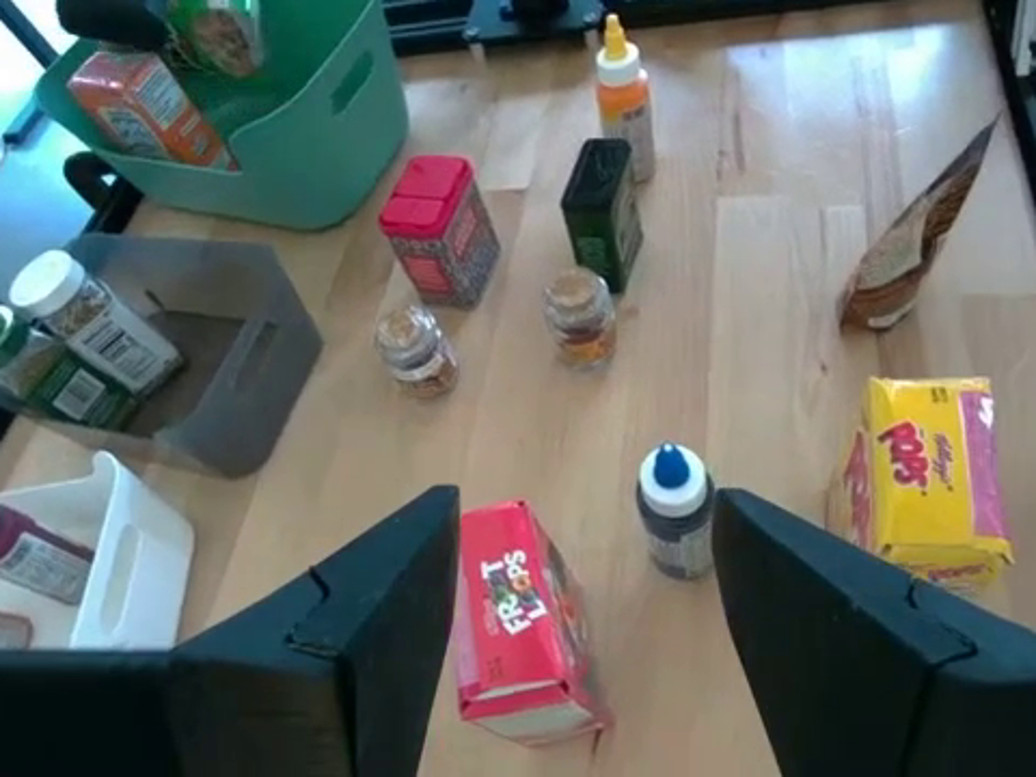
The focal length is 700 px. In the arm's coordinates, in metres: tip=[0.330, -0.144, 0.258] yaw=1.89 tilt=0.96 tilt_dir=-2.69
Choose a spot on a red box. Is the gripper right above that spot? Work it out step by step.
Red box: pixel (525, 626)
Where the gripper would land: (651, 750)
Offset right in the image ≈ -0.036 m
Offset up in the image ≈ 0.025 m
Image right, in the arm's axes = (cos(yaw), sin(yaw)) = (cos(1.89), sin(1.89)) = (-0.314, 0.949)
Image up, in the arm's axes = (-sin(yaw), cos(yaw)) = (-0.949, -0.314)
Move = offset right × image right + offset up × image up = -0.036 × (-0.314, 0.949) + 0.025 × (-0.949, -0.314) = (-0.012, -0.042) m
Goal = tip + move = (0.330, -0.144) + (-0.012, -0.042) = (0.318, -0.186) m
Distance to move = √((-0.012)² + (-0.042)²) = 0.044 m
Lined up (within 0.02 m)? 0.044 ≥ 0.02, so no
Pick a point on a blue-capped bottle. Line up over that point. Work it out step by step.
Blue-capped bottle: pixel (672, 508)
Where the gripper would land: (651, 750)
Offset right in the image ≈ 0.020 m
Offset up in the image ≈ 0.078 m
Image right, in the arm's axes = (cos(yaw), sin(yaw)) = (cos(1.89), sin(1.89)) = (-0.314, 0.949)
Image up, in the arm's axes = (-sin(yaw), cos(yaw)) = (-0.949, -0.314)
Move = offset right × image right + offset up × image up = 0.020 × (-0.314, 0.949) + 0.078 × (-0.949, -0.314) = (-0.080, -0.006) m
Goal = tip + move = (0.330, -0.144) + (-0.080, -0.006) = (0.250, -0.150) m
Distance to move = √((-0.080)² + (-0.006)²) = 0.080 m
Lined up to begin with (within 0.02 m)? 0.080 ≥ 0.02, so no
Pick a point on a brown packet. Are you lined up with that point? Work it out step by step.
Brown packet: pixel (924, 216)
Where the gripper would land: (651, 750)
Offset right in the image ≈ 0.159 m
Offset up in the image ≈ 0.216 m
Image right, in the arm's axes = (cos(yaw), sin(yaw)) = (cos(1.89), sin(1.89)) = (-0.314, 0.949)
Image up, in the arm's axes = (-sin(yaw), cos(yaw)) = (-0.949, -0.314)
Move = offset right × image right + offset up × image up = 0.159 × (-0.314, 0.949) + 0.216 × (-0.949, -0.314) = (-0.255, 0.083) m
Goal = tip + move = (0.330, -0.144) + (-0.255, 0.083) = (0.075, -0.061) m
Distance to move = √((-0.255)² + 0.083²) = 0.268 m
Lined up (within 0.02 m)? 0.268 ≥ 0.02, so no
